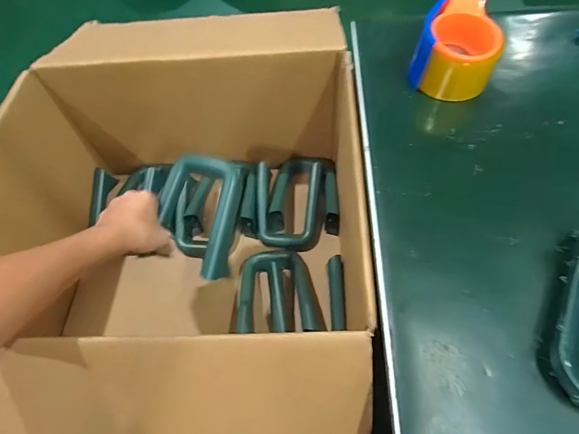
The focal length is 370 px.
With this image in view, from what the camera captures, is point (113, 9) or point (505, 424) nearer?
point (505, 424)

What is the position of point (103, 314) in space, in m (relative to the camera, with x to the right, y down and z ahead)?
(-0.315, 0.165, 0.626)

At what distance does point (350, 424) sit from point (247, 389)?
0.103 m

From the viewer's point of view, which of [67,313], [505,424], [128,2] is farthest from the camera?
[128,2]

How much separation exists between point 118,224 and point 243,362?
0.206 m

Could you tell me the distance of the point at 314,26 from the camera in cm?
65.7

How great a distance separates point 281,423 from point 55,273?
0.255 meters

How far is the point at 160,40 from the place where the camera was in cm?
62.9

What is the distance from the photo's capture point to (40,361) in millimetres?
350

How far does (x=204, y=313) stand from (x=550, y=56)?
0.657 m

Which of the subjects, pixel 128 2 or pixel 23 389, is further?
pixel 128 2

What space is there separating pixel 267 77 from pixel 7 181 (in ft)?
1.347

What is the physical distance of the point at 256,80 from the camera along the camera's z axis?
60.2 cm

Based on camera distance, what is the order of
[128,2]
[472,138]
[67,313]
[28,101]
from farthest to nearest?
[128,2]
[67,313]
[28,101]
[472,138]

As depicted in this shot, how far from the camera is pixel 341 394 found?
1.141 ft

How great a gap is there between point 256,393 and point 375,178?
254 mm

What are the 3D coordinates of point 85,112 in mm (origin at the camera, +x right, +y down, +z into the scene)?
(-351, -181, 630)

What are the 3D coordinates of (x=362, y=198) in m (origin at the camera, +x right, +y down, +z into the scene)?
(0.080, -0.020, 0.401)

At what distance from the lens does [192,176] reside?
0.735 meters

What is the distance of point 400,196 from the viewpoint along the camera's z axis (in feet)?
1.300

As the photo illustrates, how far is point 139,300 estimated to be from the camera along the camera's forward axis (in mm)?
644

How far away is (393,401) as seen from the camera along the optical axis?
0.307 meters

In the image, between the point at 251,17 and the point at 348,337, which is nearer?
the point at 348,337
